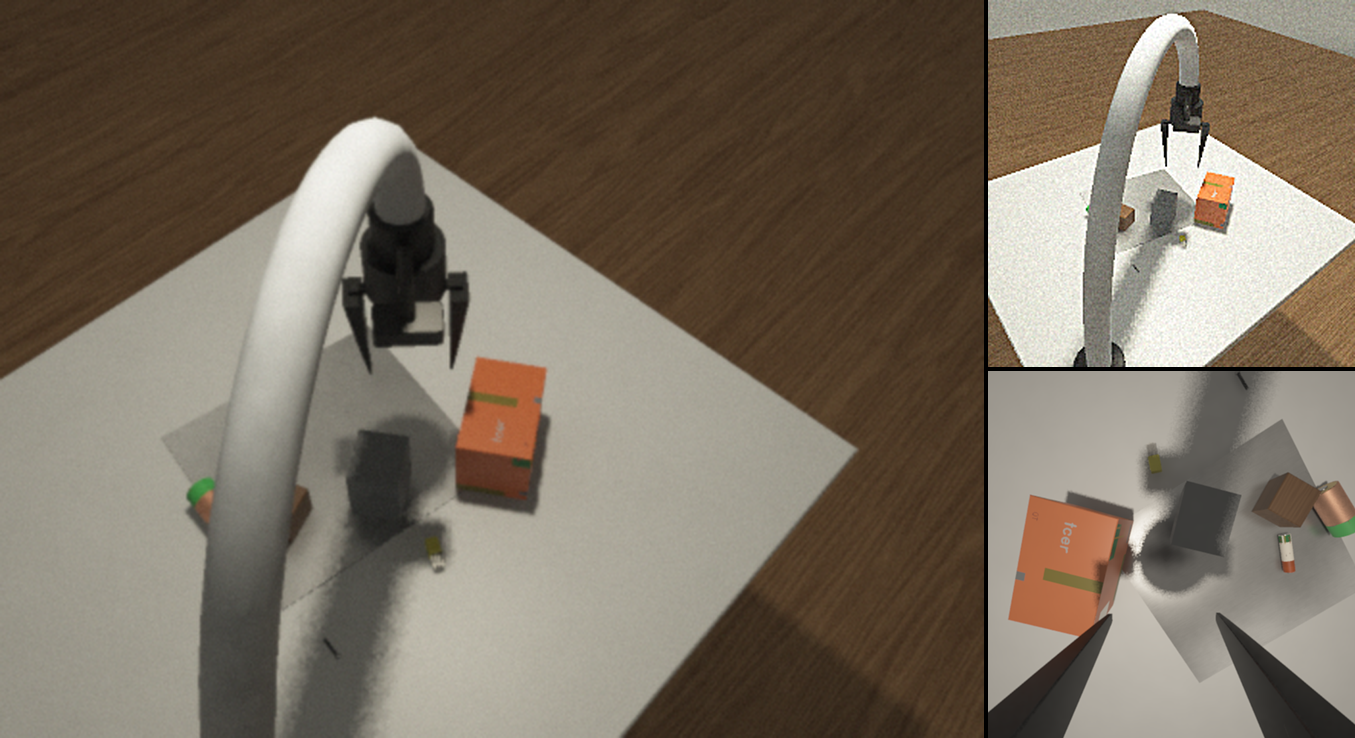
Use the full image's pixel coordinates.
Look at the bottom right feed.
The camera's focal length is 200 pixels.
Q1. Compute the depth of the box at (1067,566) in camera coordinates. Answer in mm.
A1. 183

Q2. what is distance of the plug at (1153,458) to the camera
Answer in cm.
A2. 24.4

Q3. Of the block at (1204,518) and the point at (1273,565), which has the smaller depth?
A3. block at (1204,518)

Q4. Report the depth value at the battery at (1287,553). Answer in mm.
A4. 260

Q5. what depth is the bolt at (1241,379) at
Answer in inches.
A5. 9.5

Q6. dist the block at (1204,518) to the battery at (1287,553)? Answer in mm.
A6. 139

